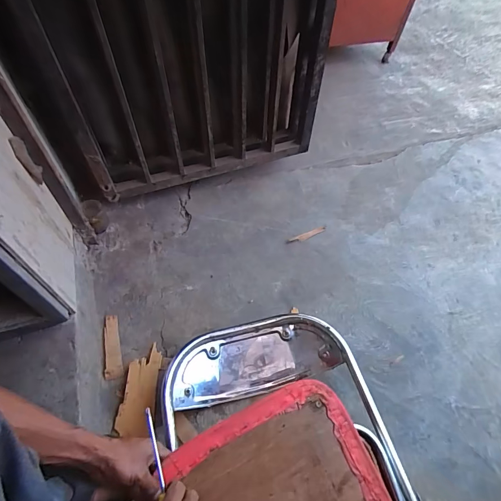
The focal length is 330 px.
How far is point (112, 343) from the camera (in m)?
0.78
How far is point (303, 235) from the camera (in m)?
1.01
